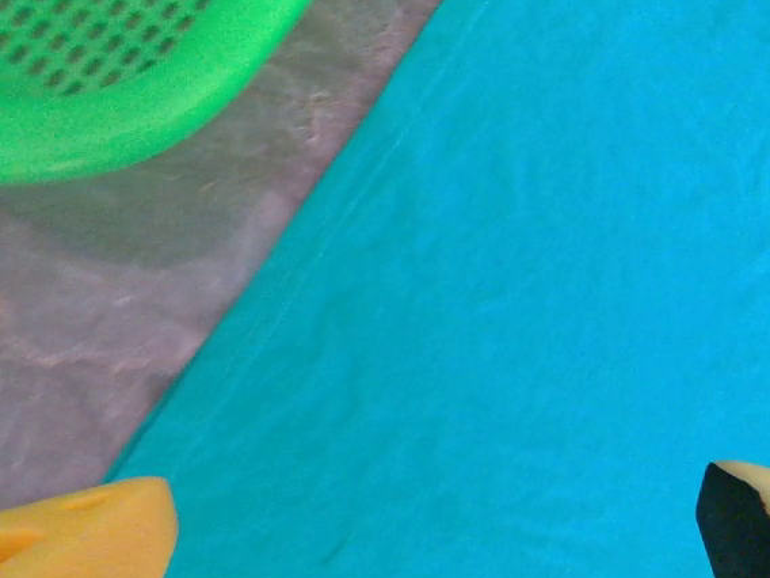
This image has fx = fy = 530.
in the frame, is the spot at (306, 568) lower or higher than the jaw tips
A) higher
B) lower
B
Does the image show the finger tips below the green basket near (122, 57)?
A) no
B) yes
B
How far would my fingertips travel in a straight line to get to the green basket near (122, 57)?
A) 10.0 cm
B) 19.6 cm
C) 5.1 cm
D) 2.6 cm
B
